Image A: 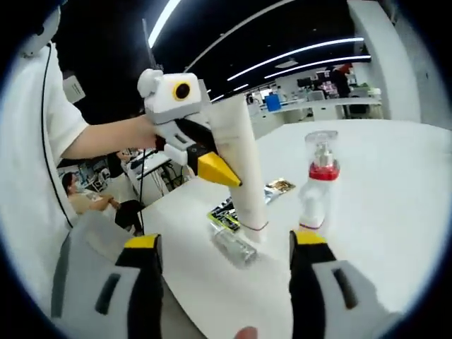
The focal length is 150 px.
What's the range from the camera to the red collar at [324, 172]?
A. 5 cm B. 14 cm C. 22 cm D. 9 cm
B. 14 cm
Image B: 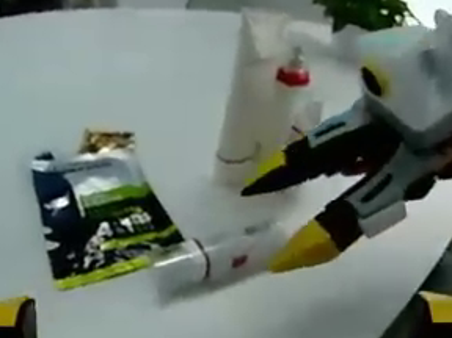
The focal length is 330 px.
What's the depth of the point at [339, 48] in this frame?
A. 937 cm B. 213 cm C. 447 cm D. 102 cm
D. 102 cm
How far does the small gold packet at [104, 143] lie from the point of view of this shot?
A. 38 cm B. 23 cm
A. 38 cm
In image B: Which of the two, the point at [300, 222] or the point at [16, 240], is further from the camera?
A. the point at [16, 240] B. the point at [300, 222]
B. the point at [300, 222]
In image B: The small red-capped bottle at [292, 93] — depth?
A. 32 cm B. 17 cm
A. 32 cm
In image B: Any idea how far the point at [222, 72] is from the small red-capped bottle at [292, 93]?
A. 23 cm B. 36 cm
B. 36 cm
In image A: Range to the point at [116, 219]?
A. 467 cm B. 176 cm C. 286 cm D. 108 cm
D. 108 cm
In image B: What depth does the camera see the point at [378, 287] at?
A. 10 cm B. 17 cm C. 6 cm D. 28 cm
D. 28 cm
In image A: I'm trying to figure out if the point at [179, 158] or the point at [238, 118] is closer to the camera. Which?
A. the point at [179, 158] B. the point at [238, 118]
B. the point at [238, 118]
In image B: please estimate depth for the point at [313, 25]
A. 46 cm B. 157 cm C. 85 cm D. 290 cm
B. 157 cm
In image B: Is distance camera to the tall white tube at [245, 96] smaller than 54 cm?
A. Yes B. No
A. Yes
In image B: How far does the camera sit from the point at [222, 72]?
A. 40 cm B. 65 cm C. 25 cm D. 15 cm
B. 65 cm
